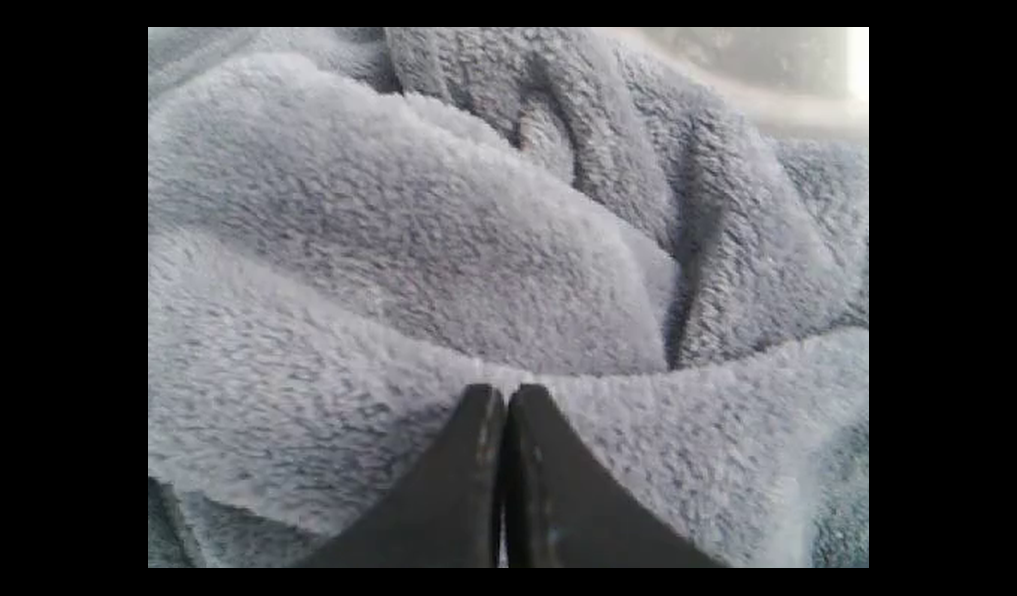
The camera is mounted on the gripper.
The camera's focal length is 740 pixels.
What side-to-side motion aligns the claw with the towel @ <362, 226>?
Should be 29 mm left.
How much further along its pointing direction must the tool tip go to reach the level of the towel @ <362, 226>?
It's 46 mm.
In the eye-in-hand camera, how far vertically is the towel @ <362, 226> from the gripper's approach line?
That's 29 mm up, gripper frame.
